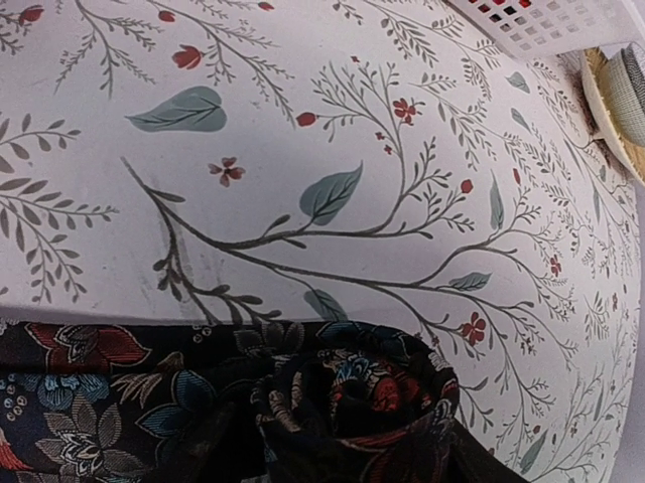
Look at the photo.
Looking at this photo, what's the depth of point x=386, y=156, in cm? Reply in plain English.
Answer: The photo places point x=386, y=156 at a depth of 13.9 centimeters.
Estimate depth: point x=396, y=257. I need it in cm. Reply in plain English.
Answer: The range from the camera to point x=396, y=257 is 13.2 centimeters.
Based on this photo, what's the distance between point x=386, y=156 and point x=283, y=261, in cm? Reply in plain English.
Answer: Measured in 3D, the distance from point x=386, y=156 to point x=283, y=261 is 6.3 centimeters.
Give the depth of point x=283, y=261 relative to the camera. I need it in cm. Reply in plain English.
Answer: Seen from the camera, point x=283, y=261 lies at a depth of 11.3 centimeters.
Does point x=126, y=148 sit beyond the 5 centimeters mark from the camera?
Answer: yes
